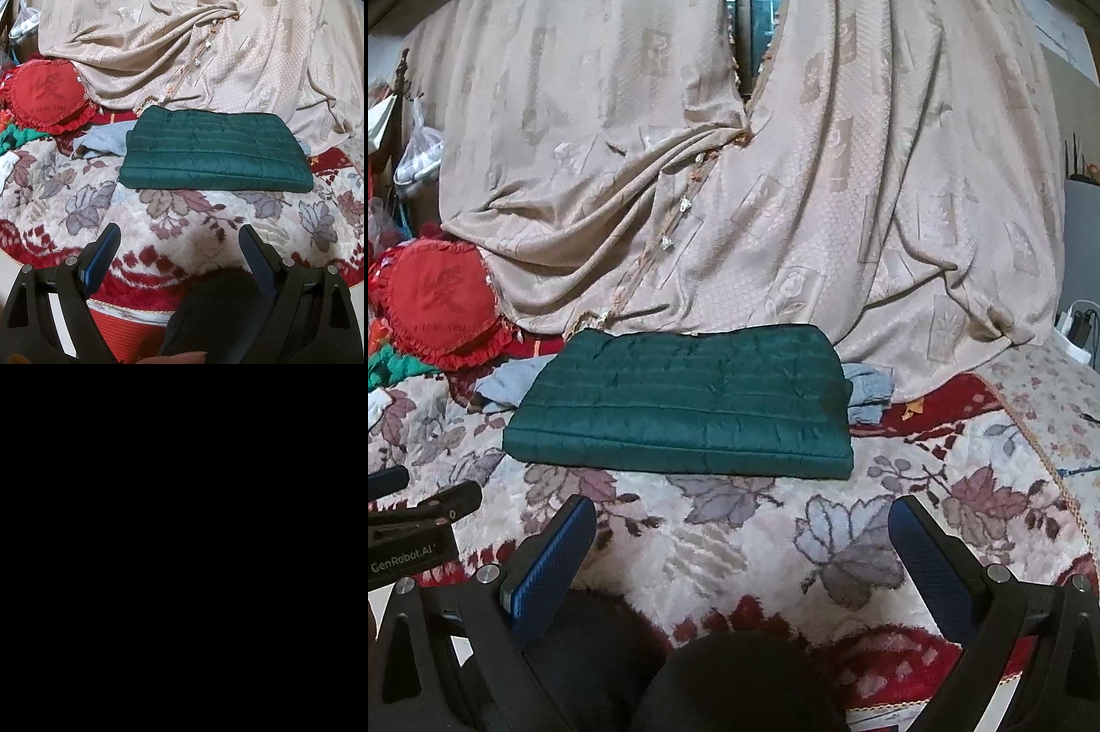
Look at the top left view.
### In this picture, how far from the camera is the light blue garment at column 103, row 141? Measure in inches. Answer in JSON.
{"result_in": 17}

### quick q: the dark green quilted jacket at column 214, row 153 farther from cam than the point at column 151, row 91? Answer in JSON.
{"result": false}

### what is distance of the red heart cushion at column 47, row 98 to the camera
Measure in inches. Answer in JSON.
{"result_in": 16}

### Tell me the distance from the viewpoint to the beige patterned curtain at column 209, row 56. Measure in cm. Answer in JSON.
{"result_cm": 49}

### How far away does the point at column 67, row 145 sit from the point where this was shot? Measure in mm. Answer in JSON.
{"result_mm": 490}

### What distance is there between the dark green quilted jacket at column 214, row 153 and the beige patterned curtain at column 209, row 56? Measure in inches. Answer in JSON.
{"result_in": 16}

